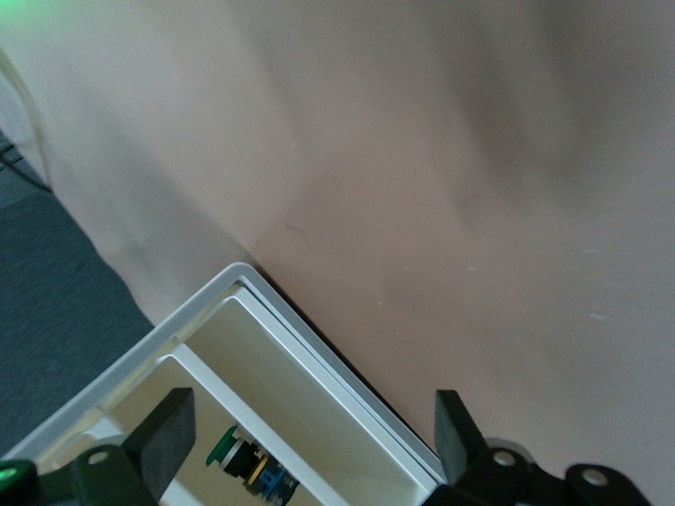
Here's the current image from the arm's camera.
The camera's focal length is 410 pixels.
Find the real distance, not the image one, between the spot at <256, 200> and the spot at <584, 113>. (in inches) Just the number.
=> 8.2
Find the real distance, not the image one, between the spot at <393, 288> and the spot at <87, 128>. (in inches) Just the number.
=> 13.4
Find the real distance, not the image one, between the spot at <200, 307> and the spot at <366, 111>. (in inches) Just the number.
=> 8.0
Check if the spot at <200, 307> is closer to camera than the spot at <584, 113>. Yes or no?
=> No
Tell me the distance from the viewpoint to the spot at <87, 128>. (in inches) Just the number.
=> 15.3
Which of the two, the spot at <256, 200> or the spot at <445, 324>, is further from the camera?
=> spot at <256, 200>
